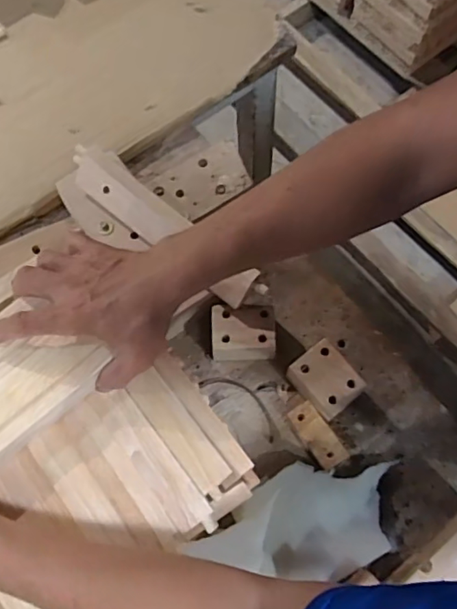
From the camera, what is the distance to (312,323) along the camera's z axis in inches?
26.25

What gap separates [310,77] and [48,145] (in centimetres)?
117.5

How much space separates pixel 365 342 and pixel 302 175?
0.288 metres

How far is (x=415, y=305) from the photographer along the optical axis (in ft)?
4.715

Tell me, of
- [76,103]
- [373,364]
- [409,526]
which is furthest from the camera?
[76,103]

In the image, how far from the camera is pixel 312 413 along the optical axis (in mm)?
608

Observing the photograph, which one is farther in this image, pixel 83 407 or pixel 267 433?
pixel 267 433

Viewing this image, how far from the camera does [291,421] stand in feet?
2.012

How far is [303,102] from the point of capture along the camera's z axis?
5.674ft

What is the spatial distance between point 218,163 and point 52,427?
1.208ft

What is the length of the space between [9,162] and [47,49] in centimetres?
18.6

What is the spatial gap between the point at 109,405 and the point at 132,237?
217mm

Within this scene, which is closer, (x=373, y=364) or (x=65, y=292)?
(x=65, y=292)

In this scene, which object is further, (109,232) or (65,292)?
(109,232)

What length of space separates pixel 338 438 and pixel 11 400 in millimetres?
343

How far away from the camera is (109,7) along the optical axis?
825mm

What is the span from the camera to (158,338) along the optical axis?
1.531ft

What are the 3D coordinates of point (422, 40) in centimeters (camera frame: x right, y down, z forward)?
(54.5, -73.7, 154.5)

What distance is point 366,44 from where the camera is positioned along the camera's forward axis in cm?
172.7

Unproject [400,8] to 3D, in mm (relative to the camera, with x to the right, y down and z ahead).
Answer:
(473, -810, 1519)

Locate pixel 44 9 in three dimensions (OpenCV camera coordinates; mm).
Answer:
(-274, -441, 846)

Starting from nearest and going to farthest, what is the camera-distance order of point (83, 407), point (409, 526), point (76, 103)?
point (83, 407), point (409, 526), point (76, 103)

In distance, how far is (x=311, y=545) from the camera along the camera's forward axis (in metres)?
0.559
